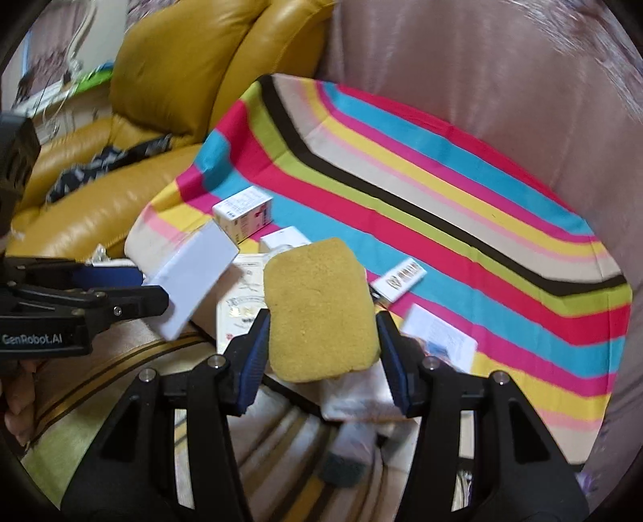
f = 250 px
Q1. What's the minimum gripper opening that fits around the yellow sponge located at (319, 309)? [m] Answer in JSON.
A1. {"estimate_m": 0.044}

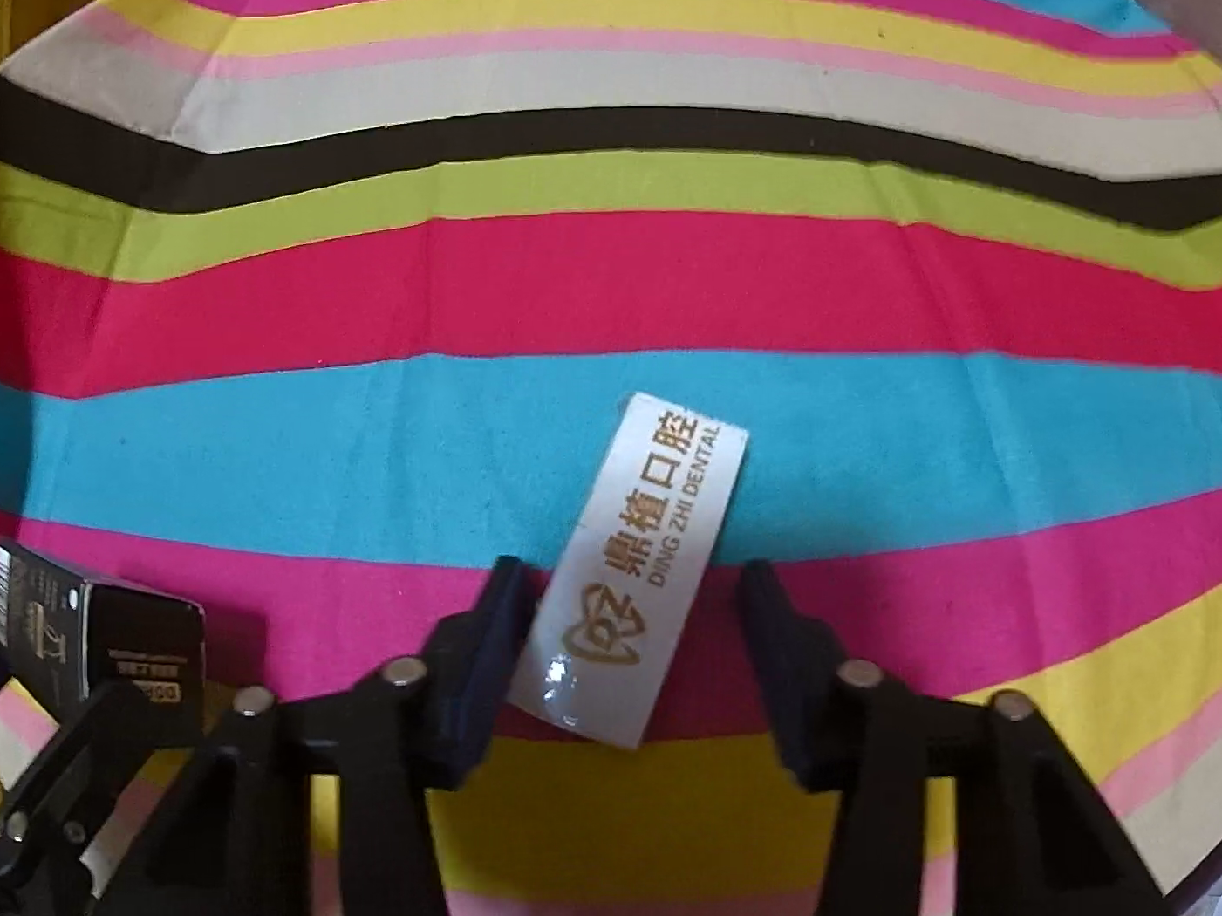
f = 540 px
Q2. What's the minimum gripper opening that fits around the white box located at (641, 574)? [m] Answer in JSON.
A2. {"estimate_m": 0.030}

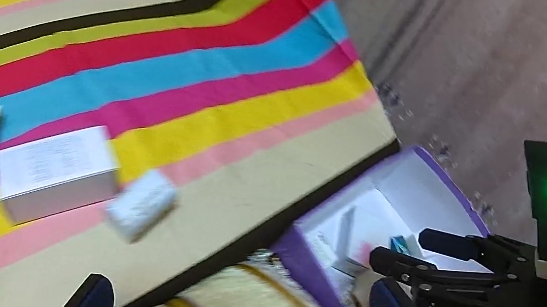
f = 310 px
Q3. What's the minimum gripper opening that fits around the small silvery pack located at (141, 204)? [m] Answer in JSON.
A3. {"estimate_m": 0.030}

